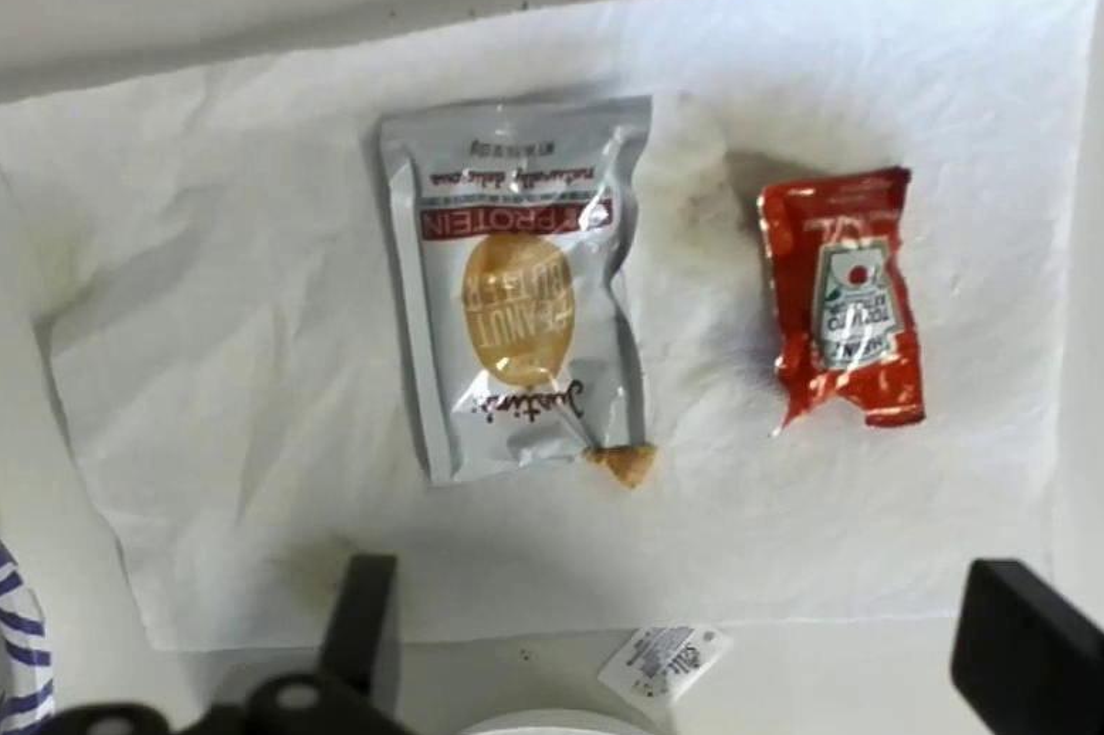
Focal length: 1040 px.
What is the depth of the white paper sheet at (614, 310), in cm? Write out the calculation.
Real span ≈ 27.9 cm
Edge pixels: (50, 340), (1063, 287)
Span in pixels = √((1063 − 50)² + (340 − 287)²) = 1014 px
Distance = focal length × real span ÷ span in pixels = 1040 × 27.9 ÷ 1014 = 28.6 cm
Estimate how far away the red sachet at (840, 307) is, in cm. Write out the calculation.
Real span ≈ 5.7 cm
Edge pixels: (832, 177), (847, 399)
Span in pixels = √((847 − 832)² + (399 − 177)²) = 223 px
Distance = focal length × real span ÷ span in pixels = 1040 × 5.7 ÷ 223 = 26.6 cm
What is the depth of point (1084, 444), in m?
0.290
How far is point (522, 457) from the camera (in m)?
0.302
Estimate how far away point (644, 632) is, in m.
0.328
